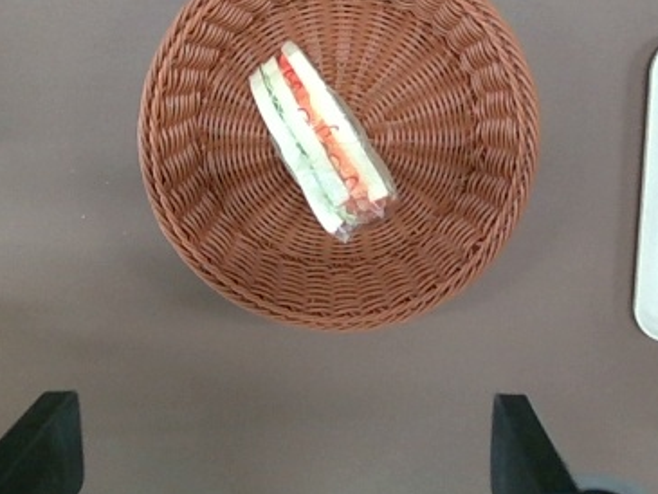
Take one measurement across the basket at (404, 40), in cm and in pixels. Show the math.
Physical size ≈ 29.0 cm
Edge pixels: (139, 133), (538, 133)
Apparent size = 538 − 139 = 399 px
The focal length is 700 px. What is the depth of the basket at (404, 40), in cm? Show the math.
Distance from the camera = focal length × physical size / apparent size = 700 × 29.0 / 399 = 50.9 cm
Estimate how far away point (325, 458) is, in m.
0.63
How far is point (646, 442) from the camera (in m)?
0.64
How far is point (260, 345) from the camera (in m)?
0.60
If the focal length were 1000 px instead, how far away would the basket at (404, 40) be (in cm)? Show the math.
Distance from the camera = focal length × physical size / apparent size = 1000 × 29.0 / 399 = 72.7 cm
